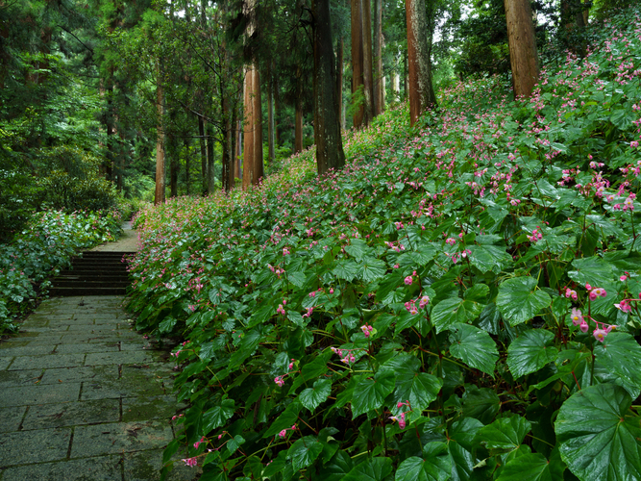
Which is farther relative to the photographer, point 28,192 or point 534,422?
point 28,192

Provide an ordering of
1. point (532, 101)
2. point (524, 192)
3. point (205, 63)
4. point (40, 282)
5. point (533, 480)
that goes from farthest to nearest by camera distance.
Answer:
point (205, 63)
point (40, 282)
point (532, 101)
point (524, 192)
point (533, 480)

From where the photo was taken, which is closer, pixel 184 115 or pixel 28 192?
pixel 28 192

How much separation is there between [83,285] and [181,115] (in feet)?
32.5

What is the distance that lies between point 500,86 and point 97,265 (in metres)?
10.3

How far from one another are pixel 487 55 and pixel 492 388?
10.3 metres

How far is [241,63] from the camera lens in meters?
10.5

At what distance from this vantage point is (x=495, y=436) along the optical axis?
1073mm

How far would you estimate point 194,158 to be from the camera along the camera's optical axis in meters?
28.6

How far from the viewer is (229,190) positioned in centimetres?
1431

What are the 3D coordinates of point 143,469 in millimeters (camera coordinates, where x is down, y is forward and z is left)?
(1255, 2045, 970)

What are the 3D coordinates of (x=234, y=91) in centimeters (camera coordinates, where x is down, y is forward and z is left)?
(-549, 1387, 320)

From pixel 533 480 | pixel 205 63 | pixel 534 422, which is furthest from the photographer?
pixel 205 63

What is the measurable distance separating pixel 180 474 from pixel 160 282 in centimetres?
365

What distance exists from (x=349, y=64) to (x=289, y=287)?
98.0 ft

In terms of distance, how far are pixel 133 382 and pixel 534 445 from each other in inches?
121

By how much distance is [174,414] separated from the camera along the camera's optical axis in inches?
105

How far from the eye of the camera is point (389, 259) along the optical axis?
2.12 meters

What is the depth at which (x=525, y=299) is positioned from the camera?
1.26 meters

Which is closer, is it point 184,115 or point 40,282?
point 40,282

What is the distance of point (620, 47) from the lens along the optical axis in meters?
6.10

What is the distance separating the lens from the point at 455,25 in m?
11.5

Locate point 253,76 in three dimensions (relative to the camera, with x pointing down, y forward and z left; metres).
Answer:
(-6.11, 14.03, 2.52)
